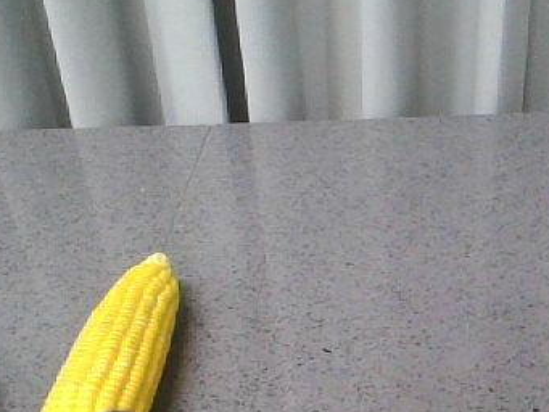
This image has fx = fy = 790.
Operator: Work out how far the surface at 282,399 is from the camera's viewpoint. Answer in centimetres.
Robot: I'd estimate 43.4cm.
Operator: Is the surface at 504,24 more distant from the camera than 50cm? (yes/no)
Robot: Yes
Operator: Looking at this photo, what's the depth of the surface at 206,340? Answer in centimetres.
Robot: 48.9cm.
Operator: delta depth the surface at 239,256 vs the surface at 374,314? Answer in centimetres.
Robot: 7.6cm behind.
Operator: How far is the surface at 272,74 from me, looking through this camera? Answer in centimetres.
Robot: Roughly 77.6cm from the viewpoint.
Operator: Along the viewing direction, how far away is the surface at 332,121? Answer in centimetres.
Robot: I'd say 77.8cm.
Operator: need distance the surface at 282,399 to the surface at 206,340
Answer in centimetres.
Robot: Best guess: 7.5cm.
